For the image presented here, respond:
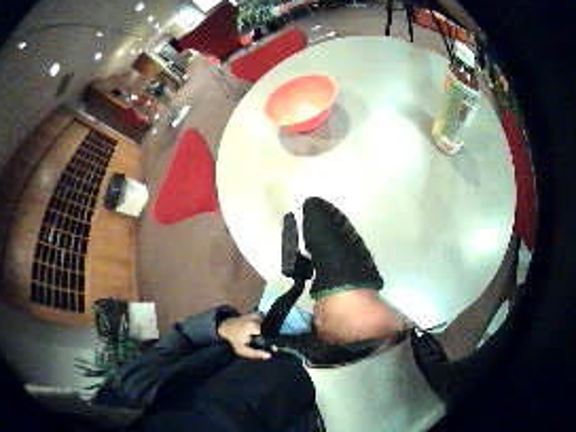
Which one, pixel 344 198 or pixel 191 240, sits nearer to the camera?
pixel 344 198

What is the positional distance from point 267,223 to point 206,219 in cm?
137.3

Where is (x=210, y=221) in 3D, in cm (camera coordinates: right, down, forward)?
(-73.2, 6.0, 146.0)

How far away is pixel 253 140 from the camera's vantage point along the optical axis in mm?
414

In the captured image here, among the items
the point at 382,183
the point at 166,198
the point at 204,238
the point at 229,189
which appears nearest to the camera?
the point at 382,183

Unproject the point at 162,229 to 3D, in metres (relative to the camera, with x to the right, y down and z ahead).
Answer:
(-1.638, 0.219, 1.765)

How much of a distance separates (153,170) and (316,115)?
335.6 centimetres

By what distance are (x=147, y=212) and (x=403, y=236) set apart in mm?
3069

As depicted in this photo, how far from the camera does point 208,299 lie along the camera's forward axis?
1.26 meters

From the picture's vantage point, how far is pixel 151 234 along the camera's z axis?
6.115 feet

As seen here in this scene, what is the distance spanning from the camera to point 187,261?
4.788 ft

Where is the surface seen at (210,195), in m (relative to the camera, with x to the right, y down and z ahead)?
(-0.400, -0.103, 0.790)

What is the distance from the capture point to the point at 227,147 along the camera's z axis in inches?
17.74

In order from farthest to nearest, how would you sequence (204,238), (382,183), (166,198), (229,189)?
(204,238) > (166,198) > (229,189) > (382,183)

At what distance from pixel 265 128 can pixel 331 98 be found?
18.9 centimetres

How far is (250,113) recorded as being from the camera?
44.5cm

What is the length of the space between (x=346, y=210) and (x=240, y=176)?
267mm

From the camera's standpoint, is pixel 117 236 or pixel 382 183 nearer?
pixel 382 183

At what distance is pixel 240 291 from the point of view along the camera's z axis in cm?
118.1

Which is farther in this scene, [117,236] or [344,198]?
[117,236]

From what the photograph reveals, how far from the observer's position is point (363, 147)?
30.5cm

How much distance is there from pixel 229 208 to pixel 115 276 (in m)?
2.65

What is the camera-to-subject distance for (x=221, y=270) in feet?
4.24
